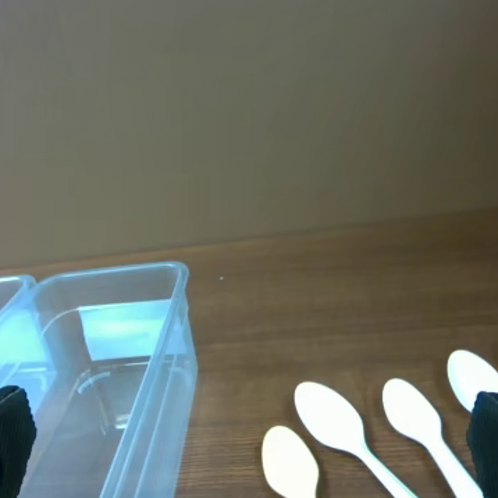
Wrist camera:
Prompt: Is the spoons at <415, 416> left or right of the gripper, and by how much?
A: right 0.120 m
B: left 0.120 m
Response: A

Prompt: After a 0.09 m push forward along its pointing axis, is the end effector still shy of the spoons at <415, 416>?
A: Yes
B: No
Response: A

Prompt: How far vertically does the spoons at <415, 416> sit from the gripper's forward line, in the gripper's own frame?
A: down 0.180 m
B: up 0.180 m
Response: A

